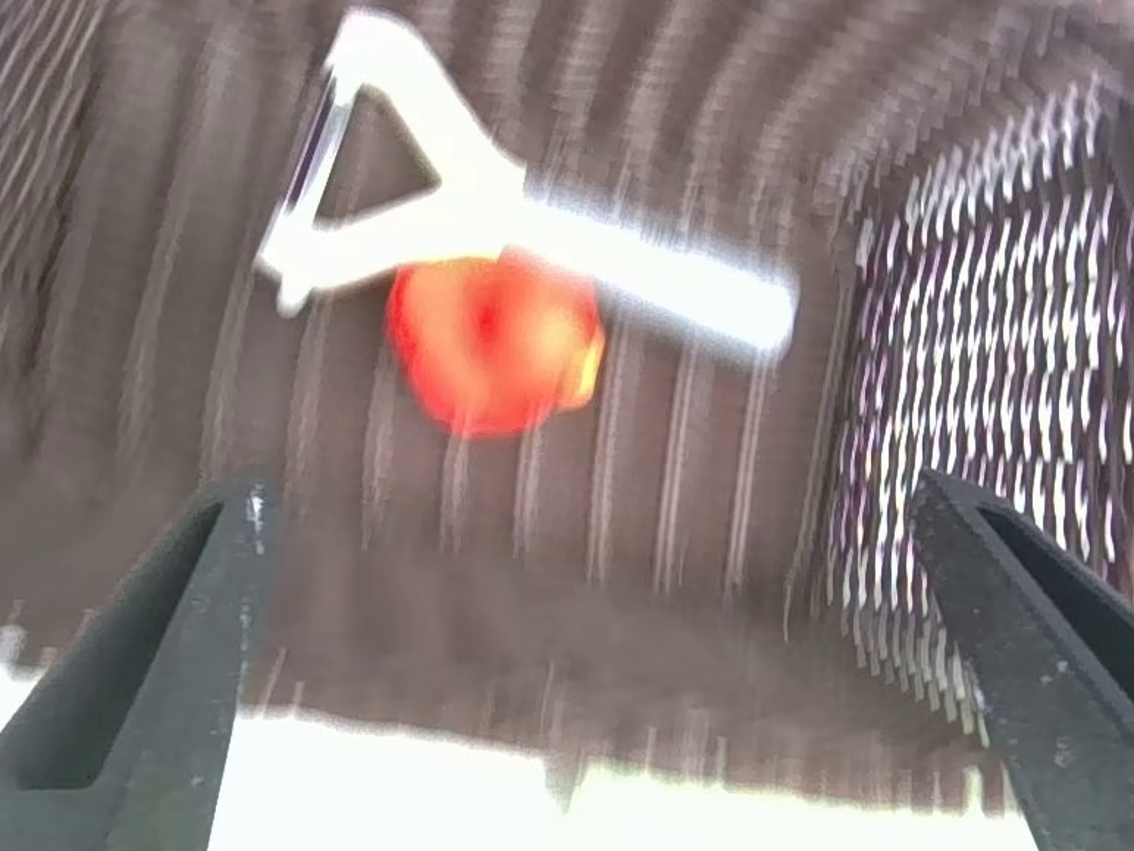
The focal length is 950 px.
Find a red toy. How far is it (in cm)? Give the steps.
Location: (491, 344)
Edge pixels: (396, 359), (604, 334)
Span in pixels = √((604 − 396)² + (359 − 334)²) = 209 px
Physical span ≈ 6.3 cm
Depth = focal length × physical span ÷ span in pixels = 950 × 6.3 ÷ 209 = 28.6 cm
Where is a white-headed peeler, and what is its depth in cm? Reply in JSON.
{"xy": [497, 213], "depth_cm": 27.3}
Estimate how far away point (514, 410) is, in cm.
27.9
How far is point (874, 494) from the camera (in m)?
0.29
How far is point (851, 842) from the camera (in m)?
0.30
